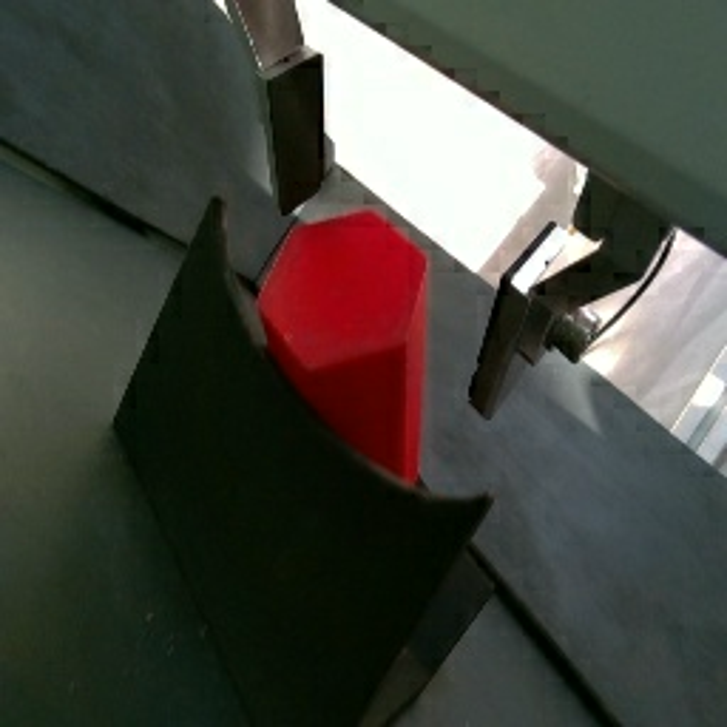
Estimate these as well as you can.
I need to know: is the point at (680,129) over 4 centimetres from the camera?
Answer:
yep
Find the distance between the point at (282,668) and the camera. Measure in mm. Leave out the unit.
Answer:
114
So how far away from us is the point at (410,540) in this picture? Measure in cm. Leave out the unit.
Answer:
10.1
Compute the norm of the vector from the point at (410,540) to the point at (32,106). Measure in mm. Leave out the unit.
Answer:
334
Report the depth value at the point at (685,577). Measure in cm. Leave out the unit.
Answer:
30.4
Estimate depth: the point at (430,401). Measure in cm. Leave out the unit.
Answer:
37.8
